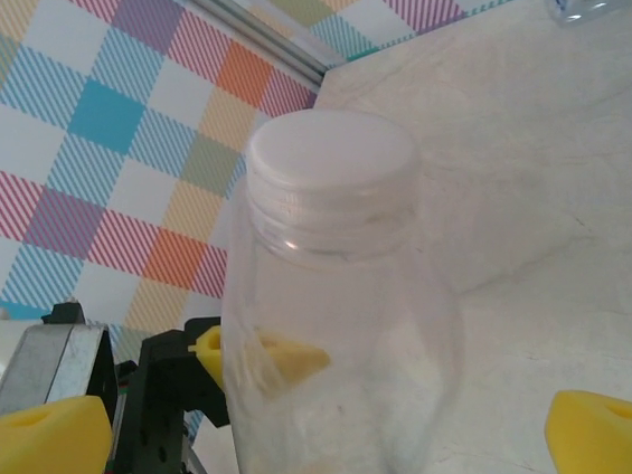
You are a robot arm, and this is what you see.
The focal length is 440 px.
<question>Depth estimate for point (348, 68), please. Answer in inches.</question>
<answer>~29 in.</answer>
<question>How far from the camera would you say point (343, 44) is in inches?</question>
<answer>~29 in.</answer>
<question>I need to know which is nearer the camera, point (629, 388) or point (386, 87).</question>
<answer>Point (629, 388).</answer>
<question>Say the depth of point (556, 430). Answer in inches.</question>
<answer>~3 in.</answer>
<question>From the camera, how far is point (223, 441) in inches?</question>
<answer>~26 in.</answer>
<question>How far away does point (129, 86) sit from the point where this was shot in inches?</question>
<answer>~27 in.</answer>
